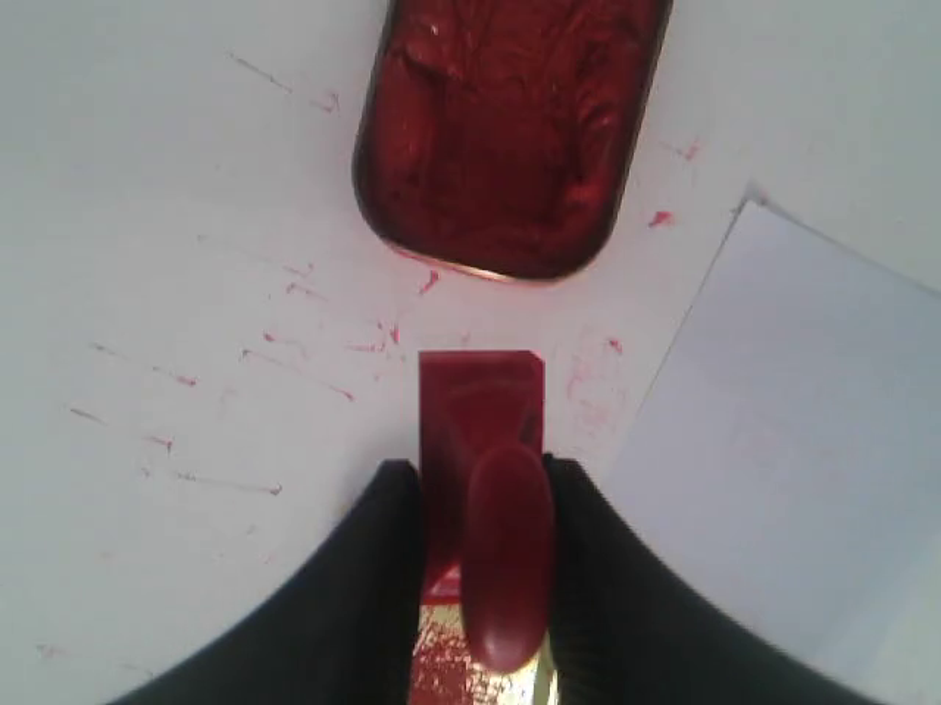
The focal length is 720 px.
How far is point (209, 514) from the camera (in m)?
0.248
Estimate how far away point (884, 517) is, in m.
0.243
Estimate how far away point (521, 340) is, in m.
0.247
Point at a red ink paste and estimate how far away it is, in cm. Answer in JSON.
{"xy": [505, 109], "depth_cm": 23.3}
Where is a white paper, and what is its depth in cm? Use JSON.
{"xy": [780, 473], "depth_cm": 24.4}
